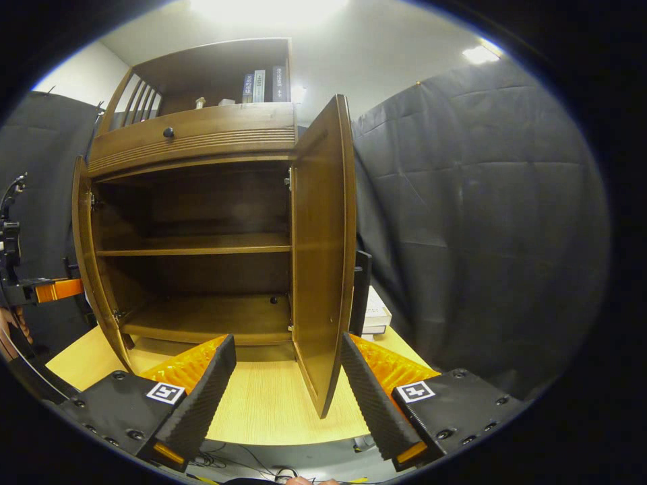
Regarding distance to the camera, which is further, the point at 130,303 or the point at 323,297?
the point at 130,303

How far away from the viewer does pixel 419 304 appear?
0.979 meters

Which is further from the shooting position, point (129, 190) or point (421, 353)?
point (421, 353)

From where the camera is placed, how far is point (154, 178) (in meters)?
0.451

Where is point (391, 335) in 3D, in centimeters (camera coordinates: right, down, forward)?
(24.6, 35.8, 65.7)

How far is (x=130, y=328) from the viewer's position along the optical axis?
382 millimetres

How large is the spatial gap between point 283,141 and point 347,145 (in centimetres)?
30.4

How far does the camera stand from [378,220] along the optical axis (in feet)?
4.304

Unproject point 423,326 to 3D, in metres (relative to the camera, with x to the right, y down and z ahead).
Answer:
(0.523, 0.466, 0.933)

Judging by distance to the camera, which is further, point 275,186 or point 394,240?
point 394,240

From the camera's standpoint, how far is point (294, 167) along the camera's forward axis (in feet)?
1.291

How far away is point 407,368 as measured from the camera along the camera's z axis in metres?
0.089

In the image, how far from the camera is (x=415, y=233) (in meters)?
1.009

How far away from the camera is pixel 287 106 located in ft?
1.294

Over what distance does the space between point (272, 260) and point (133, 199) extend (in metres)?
0.567

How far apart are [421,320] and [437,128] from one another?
1044mm

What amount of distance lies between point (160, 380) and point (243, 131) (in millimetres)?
484
